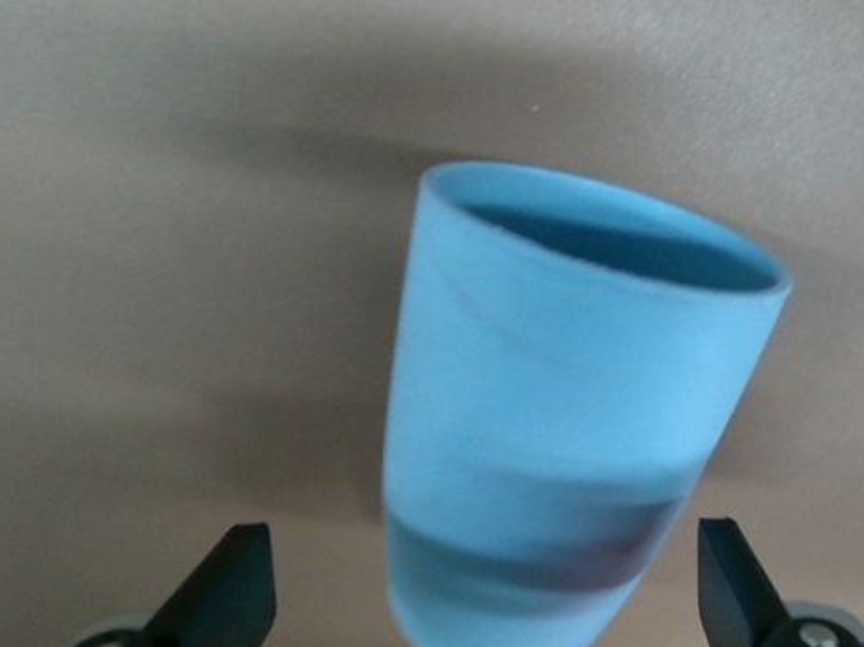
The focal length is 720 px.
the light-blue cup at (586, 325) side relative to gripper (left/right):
Right
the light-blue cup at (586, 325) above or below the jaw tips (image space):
Above
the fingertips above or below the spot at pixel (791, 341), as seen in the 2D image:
Below
